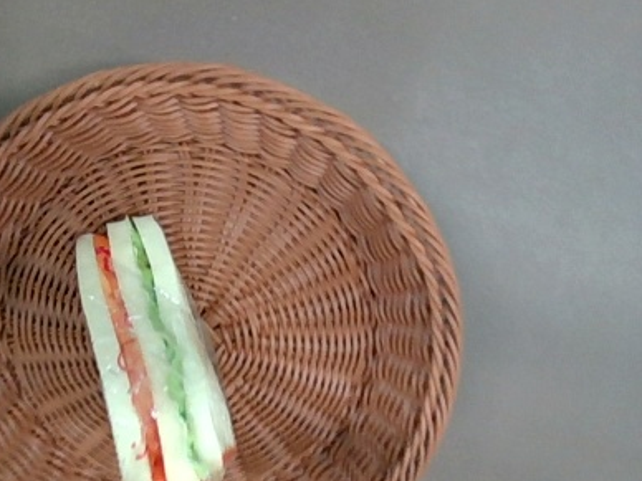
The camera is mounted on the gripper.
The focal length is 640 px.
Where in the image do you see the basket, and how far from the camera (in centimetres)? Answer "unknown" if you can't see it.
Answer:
x=343, y=318, 37.1 centimetres
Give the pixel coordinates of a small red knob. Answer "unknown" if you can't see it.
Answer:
unknown
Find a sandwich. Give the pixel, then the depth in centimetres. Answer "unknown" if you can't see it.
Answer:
x=156, y=364, 28.7 centimetres
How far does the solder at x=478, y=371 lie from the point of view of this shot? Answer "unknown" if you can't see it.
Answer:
unknown
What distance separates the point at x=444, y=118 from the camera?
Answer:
37.6 centimetres, roughly.
